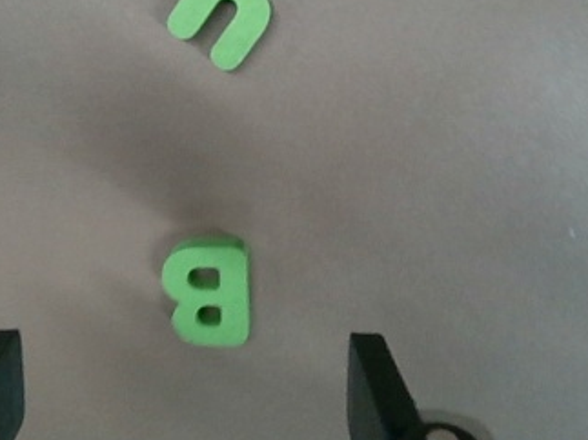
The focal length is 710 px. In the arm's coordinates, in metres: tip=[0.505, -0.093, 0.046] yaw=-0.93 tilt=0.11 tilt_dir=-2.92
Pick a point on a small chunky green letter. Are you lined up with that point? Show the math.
Small chunky green letter: pixel (208, 270)
Spot straight below the gripper: (200, 299)
Offset right in the image ≈ 0.002 m
Offset up in the image ≈ 0.007 m
Image right, in the arm's axes = (cos(yaw), sin(yaw)) = (cos(-0.93), sin(-0.93)) = (0.598, -0.802)
Image up, in the arm's axes = (-sin(yaw), cos(yaw)) = (0.802, 0.598)
Move = offset right × image right + offset up × image up = 0.002 × (0.598, -0.802) + 0.007 × (0.802, 0.598) = (0.007, 0.003) m
Target = tip + move = (0.505, -0.093) + (0.007, 0.003) = (0.512, -0.090) m
Length of the move = √(0.007² + 0.003²) = 0.008 m
Lined up (within 0.02 m)? 0.008 < 0.02, so yes
